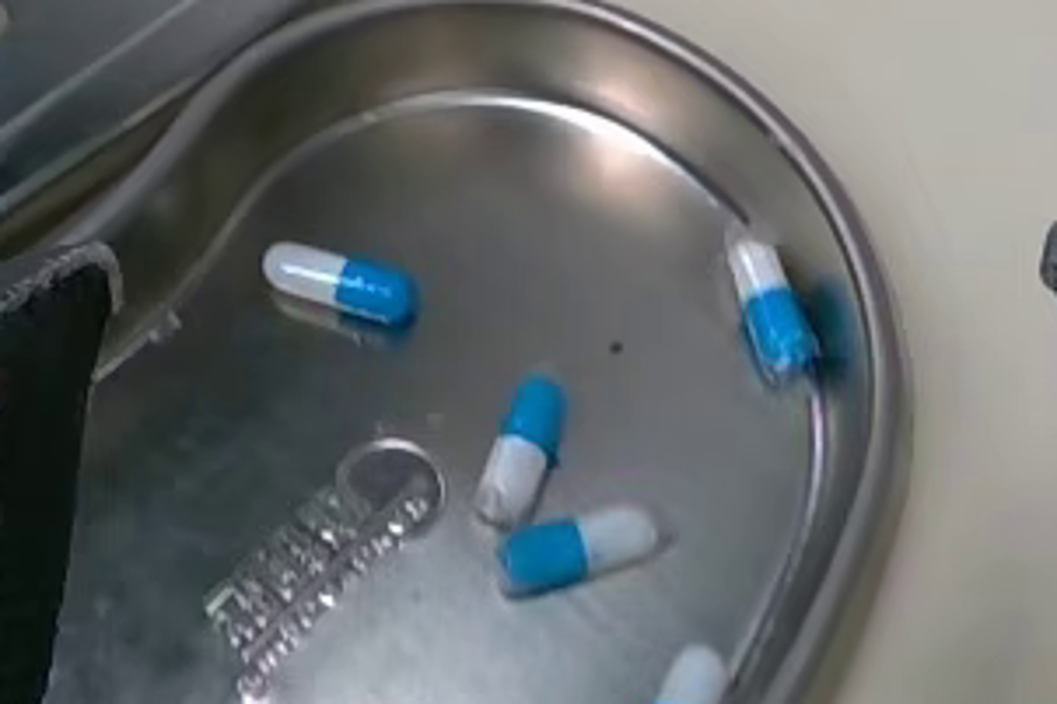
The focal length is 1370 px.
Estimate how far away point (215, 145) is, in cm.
19.8
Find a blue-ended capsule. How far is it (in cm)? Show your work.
Location: (372, 292)
Edge pixels: (263, 259), (417, 305)
Span in the image = sqrt((417 - 263)^2 + (305 - 259)^2) = 161 px
Real span ≈ 2.3 cm
Depth = focal length * real span / span in the image = 1370 * 2.3 / 161 = 19.6 cm
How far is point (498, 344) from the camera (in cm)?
19.4
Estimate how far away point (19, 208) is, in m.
0.183
